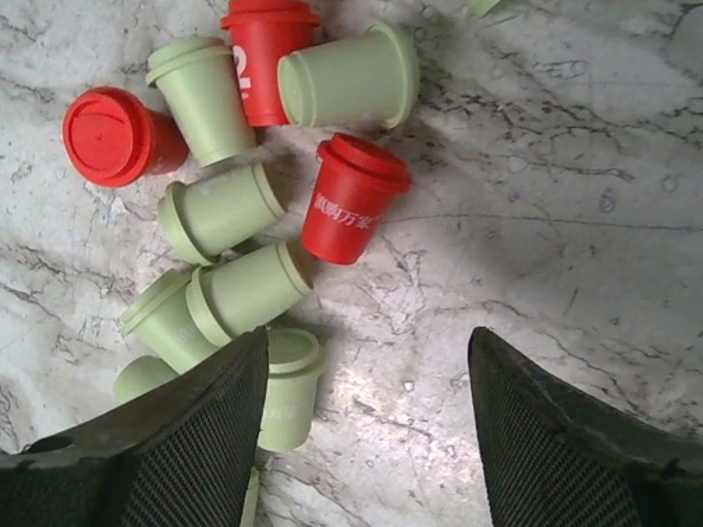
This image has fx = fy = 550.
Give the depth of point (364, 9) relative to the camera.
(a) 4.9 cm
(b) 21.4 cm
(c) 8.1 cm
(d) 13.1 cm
(b) 21.4 cm
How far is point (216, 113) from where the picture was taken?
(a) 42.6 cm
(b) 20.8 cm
(b) 20.8 cm
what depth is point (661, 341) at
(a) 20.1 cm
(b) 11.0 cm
(a) 20.1 cm
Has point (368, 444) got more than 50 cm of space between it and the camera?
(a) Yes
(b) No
(b) No
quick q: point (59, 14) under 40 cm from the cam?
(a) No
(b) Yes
(b) Yes
